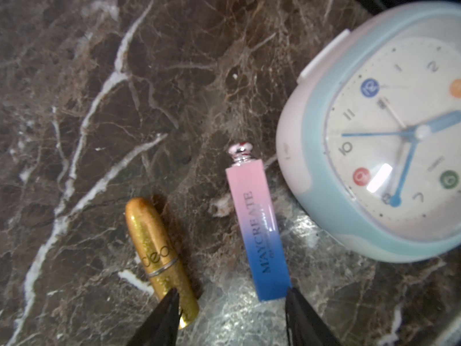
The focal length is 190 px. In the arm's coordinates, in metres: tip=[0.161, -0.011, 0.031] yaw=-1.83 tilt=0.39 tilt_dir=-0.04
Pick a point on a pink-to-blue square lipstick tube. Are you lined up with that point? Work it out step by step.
Pink-to-blue square lipstick tube: at (257, 234)
Spot straight below the gripper: (236, 256)
Error right in the image ~ 0.012 m
Error up in the image ~ 0.021 m
Image right, in the arm's axes = (cos(yaw), sin(yaw)) = (cos(-1.83), sin(-1.83)) = (-0.256, -0.967)
Image up, in the arm's axes = (-sin(yaw), cos(yaw)) = (0.967, -0.256)
Move = error right * image right + error up * image up = 0.012 * (-0.256, -0.967) + 0.021 * (0.967, -0.256) = (0.017, -0.017) m
Target = tip + move = (0.161, -0.011) + (0.017, -0.017) = (0.178, -0.028) m
Length of the move = sqrt(0.017**2 + (-0.017)**2) = 0.024 m
Lined up (within 0.02 m)? 0.024 >= 0.02, so no
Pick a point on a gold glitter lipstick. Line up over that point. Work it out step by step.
Gold glitter lipstick: at (158, 254)
Spot straight below the gripper: (236, 256)
Error right in the image ~ -0.043 m
Error up in the image ~ 0.007 m
Image right, in the arm's axes = (cos(yaw), sin(yaw)) = (cos(-1.83), sin(-1.83)) = (-0.256, -0.967)
Image up, in the arm's axes = (-sin(yaw), cos(yaw)) = (0.967, -0.256)
Move = error right * image right + error up * image up = -0.043 * (-0.256, -0.967) + 0.007 * (0.967, -0.256) = (0.018, 0.040) m
Target = tip + move = (0.161, -0.011) + (0.018, 0.040) = (0.179, 0.029) m
Length of the move = sqrt(0.018**2 + 0.040**2) = 0.044 m
Lined up before moving (within 0.02 m)? 0.044 >= 0.02, so no
